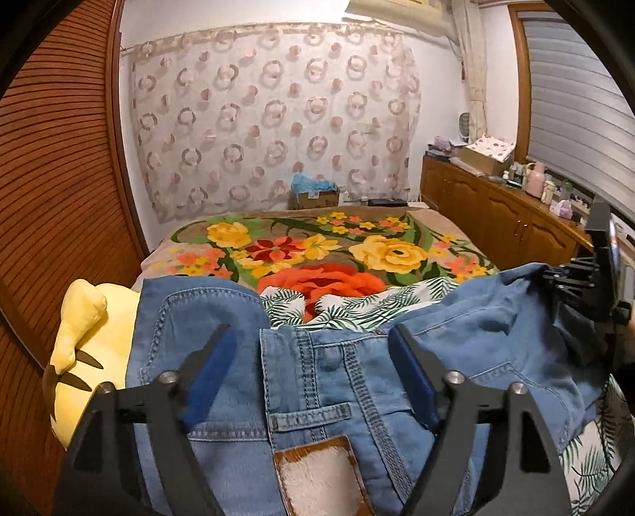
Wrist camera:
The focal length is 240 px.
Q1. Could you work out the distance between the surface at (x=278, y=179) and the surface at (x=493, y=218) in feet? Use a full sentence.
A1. The distance from the surface at (x=278, y=179) to the surface at (x=493, y=218) is 5.2 feet.

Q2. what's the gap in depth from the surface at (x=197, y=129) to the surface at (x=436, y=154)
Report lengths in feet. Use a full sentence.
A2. From the viewpoint, the surface at (x=436, y=154) is farther than the surface at (x=197, y=129) by approximately 1.0 feet.

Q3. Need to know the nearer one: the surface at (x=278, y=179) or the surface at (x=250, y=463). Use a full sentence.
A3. Between the surface at (x=250, y=463) and the surface at (x=278, y=179), the nearer to the camera turns out to be the surface at (x=250, y=463).

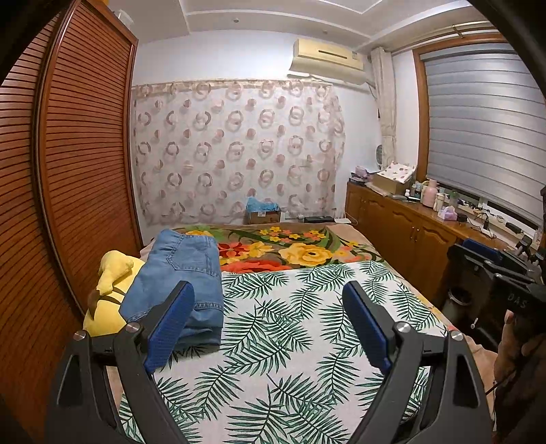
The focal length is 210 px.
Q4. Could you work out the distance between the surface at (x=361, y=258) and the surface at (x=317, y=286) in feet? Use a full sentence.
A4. The distance from the surface at (x=361, y=258) to the surface at (x=317, y=286) is 2.8 feet.

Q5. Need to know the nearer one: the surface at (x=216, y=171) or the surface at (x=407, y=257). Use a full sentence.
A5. Between the surface at (x=407, y=257) and the surface at (x=216, y=171), the nearer to the camera turns out to be the surface at (x=407, y=257).

